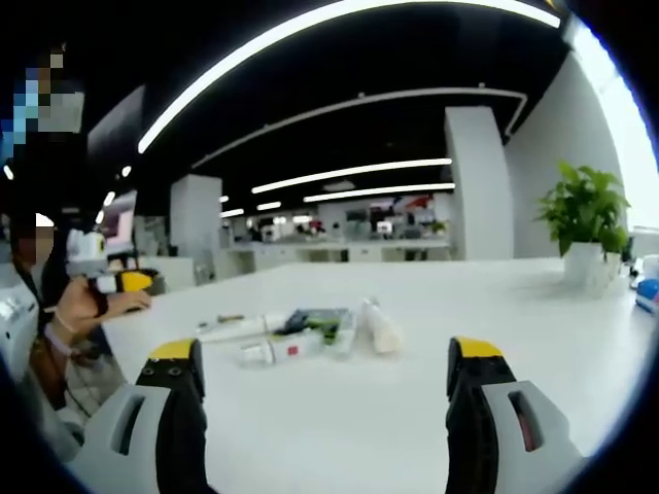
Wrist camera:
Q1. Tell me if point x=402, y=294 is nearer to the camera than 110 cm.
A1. Yes

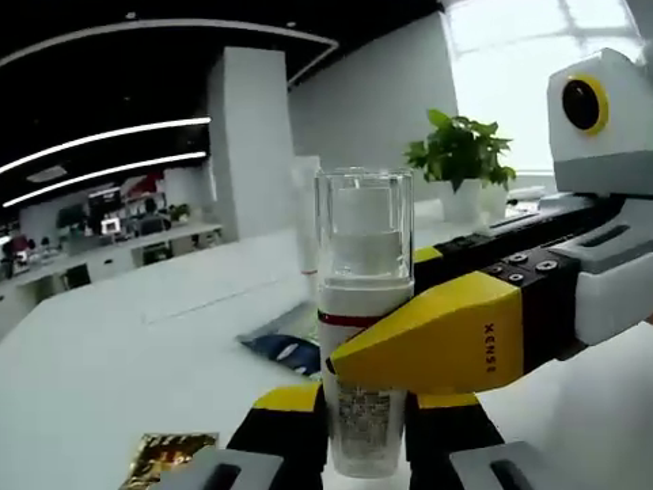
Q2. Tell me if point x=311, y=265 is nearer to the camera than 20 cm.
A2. No

